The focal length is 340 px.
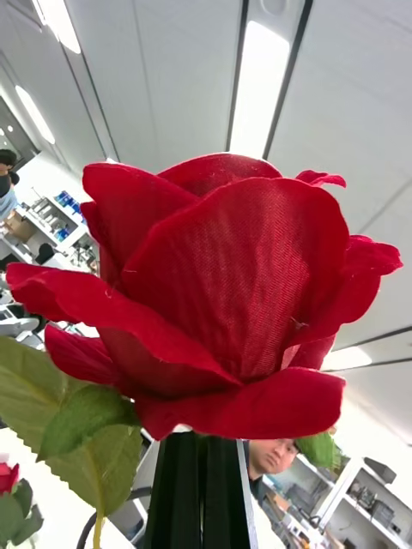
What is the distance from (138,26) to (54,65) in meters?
1.956

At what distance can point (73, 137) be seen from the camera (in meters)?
5.421

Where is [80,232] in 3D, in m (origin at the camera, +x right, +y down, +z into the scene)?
(-2.278, -0.772, 6.186)

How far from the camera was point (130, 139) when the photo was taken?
4182 millimetres

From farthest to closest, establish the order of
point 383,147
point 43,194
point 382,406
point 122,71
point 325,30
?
point 43,194 > point 382,406 > point 122,71 > point 383,147 > point 325,30

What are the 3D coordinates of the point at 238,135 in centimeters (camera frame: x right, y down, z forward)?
(28.8, -117.3, 283.2)

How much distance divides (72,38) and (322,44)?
2.624 metres

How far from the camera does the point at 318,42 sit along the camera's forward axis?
1.810m

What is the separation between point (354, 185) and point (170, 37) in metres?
1.743

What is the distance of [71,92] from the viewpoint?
13.767ft

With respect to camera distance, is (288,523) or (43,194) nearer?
(288,523)

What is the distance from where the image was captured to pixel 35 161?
253.43 inches

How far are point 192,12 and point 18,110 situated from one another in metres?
5.177

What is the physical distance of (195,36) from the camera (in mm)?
2299

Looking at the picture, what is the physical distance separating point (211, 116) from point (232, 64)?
586mm

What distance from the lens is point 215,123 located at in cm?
288.5

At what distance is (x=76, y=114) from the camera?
4628 mm

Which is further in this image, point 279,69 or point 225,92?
point 225,92

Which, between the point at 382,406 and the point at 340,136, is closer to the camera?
the point at 340,136

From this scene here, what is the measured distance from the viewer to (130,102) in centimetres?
354.7

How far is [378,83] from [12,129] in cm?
659.0

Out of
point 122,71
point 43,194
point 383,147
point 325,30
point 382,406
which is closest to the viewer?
point 325,30

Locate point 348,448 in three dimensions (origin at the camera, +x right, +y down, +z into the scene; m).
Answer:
(2.437, 2.928, 5.614)
